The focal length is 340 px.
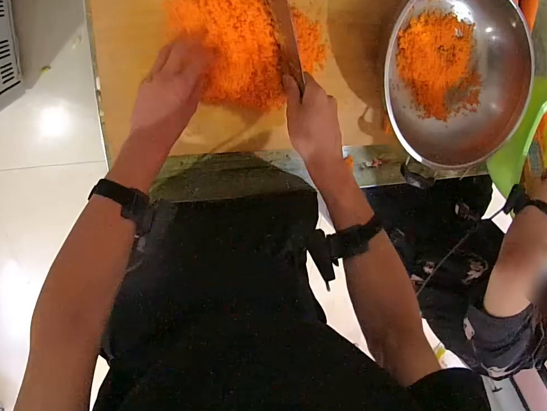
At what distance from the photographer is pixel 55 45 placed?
3.238 ft

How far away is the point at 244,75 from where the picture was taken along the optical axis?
49.4 cm

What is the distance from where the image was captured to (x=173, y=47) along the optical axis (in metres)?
0.412

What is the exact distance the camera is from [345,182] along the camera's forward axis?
0.451m

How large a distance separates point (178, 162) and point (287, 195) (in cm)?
21.1

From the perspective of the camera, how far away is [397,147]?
0.677m

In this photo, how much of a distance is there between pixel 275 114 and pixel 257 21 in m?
0.157

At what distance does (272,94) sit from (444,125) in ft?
1.261

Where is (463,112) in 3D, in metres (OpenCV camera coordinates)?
(0.417, -0.181, 0.636)

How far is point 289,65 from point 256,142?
16.5 centimetres

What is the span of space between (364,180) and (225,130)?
0.335 metres

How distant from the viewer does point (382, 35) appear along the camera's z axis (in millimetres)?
535

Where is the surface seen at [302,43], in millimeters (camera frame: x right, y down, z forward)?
(56, -251, 500)

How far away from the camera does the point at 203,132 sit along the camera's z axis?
0.561 m

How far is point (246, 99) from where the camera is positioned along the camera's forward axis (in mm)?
528

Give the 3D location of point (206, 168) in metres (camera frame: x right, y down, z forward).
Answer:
(-0.120, -0.066, 0.606)

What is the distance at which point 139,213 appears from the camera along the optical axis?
1.209 ft

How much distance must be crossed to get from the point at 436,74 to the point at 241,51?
0.394m
